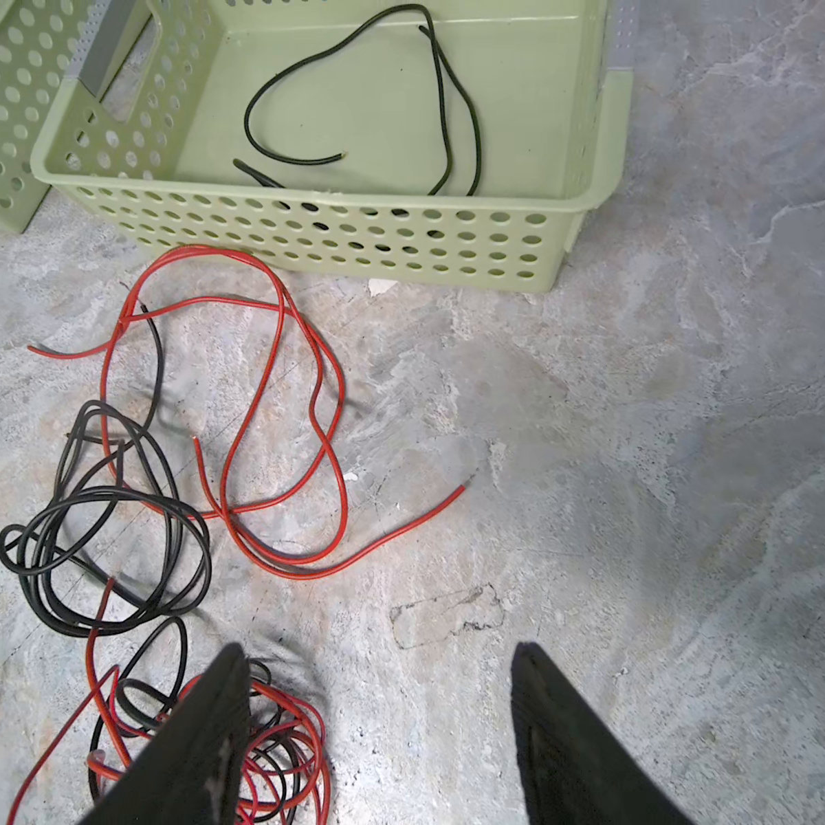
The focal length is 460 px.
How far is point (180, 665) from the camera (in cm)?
23.2
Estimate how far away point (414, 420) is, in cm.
26.1
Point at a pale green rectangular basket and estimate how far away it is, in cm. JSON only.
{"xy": [541, 56], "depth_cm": 30.8}
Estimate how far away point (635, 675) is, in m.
0.211
